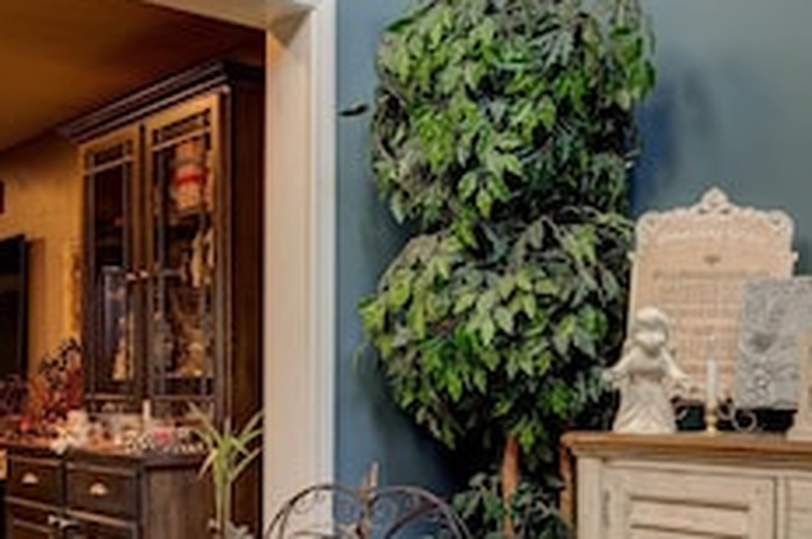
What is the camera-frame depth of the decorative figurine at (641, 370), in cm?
227.1
